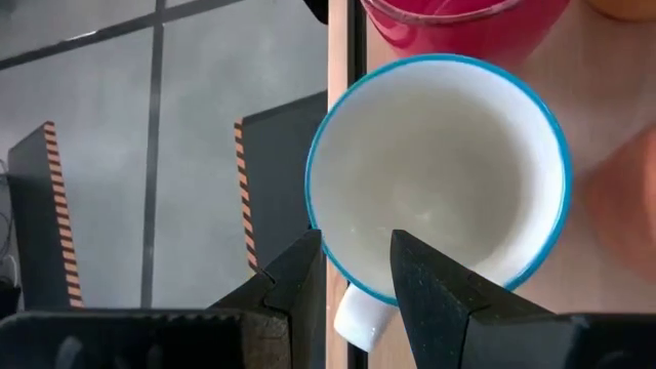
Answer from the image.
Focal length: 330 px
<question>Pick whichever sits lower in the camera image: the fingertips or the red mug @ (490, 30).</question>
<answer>the fingertips</answer>
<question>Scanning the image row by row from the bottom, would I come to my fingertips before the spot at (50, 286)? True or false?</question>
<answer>false</answer>
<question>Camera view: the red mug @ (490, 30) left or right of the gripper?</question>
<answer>right</answer>
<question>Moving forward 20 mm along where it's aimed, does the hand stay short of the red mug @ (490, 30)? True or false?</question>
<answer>true</answer>
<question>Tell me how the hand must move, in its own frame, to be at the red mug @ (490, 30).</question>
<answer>right by 47 mm / up by 68 mm / forward by 33 mm</answer>
